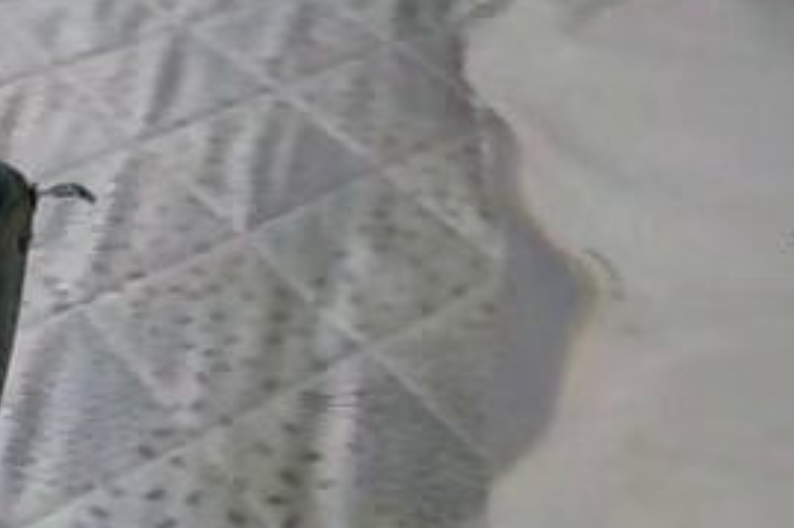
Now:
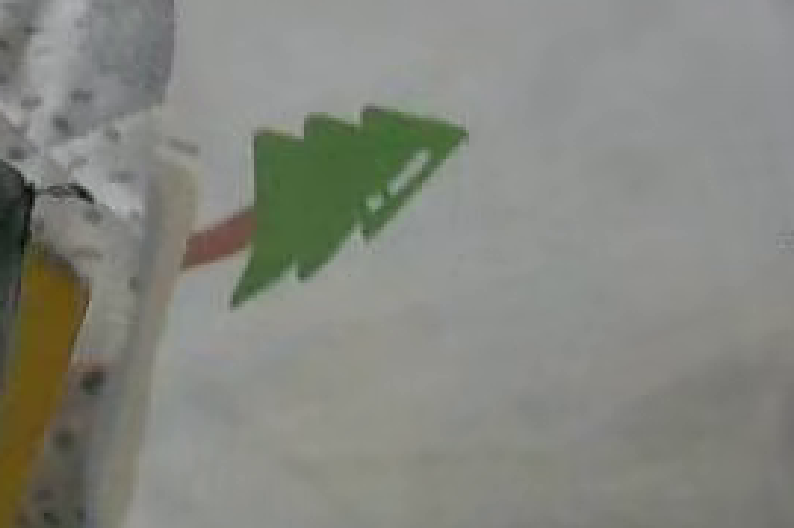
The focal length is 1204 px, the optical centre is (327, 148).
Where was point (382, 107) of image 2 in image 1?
out of view
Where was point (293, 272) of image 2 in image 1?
out of view
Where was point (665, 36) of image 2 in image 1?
out of view
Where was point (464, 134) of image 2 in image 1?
out of view
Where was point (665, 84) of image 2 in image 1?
out of view
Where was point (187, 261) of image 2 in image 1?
out of view
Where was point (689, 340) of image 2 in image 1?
out of view
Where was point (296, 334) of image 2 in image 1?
out of view
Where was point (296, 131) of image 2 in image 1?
out of view
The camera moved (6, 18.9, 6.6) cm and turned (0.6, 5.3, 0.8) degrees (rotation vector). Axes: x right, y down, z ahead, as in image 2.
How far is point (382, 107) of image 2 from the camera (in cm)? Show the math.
Same point in image 1: out of view, so can't triangulate
Estimated depth ≈ 22.3 cm
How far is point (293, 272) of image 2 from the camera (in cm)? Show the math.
Same point in image 1: out of view, so can't triangulate
Estimated depth ≈ 20.9 cm
